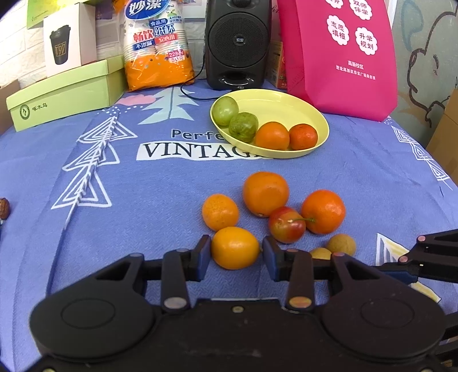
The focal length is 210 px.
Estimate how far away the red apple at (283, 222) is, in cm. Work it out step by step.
Physical size: about 3.2 cm
Endpoints: (272, 211), (299, 238)
Size in pixels = sqrt((299 - 272)^2 + (238 - 211)^2) = 38 px
Depth = focal length * physical size / size in pixels = 210 * 3.2 / 38 = 17.7 cm
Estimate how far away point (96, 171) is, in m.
0.21
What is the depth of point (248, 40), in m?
0.34
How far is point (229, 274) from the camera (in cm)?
15.2
